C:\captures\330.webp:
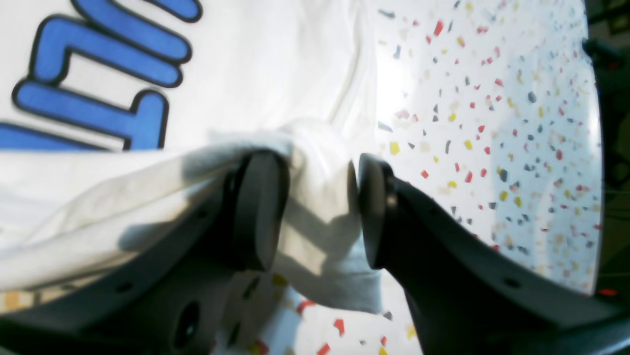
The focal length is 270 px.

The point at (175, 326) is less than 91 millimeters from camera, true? yes
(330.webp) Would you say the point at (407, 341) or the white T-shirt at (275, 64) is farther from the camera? The more distant is the point at (407, 341).
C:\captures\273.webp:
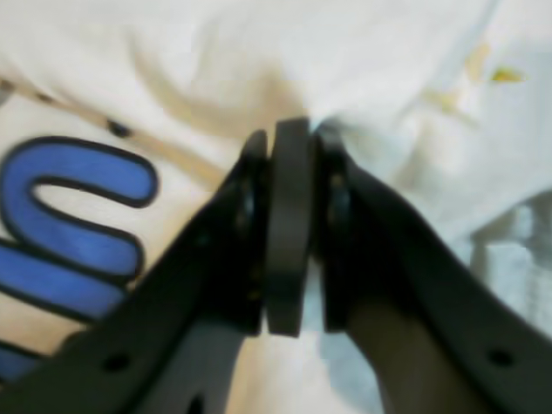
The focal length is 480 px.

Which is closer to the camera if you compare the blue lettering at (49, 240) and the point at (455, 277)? The point at (455, 277), I think.
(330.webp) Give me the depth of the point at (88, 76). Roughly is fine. 152 millimeters, roughly.
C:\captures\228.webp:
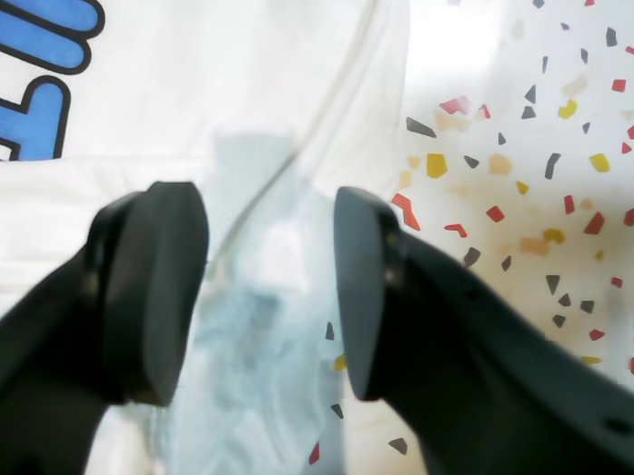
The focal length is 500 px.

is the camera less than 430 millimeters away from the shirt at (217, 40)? yes
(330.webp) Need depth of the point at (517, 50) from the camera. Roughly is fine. Around 317 millimeters.
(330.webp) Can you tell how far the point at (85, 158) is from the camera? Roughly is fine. 149 millimeters or so.
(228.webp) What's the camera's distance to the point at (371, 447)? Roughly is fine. The point at (371, 447) sits about 250 millimeters away.
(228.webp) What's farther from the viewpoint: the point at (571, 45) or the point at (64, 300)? The point at (571, 45) sits farther back.
